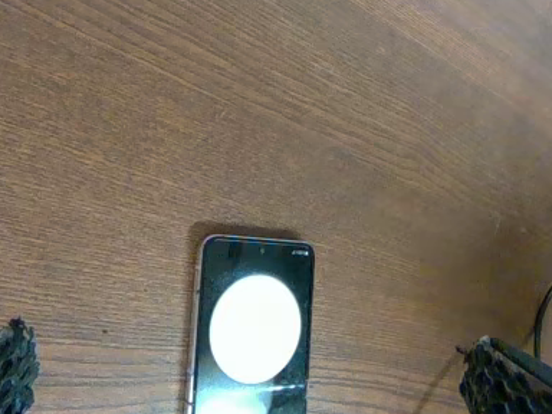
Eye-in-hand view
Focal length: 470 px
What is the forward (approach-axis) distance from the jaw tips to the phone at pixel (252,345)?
approx. 0.116 meters

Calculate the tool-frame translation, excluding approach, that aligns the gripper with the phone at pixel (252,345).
0.004 meters to the left, 0.108 meters down

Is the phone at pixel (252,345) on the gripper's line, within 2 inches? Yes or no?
no

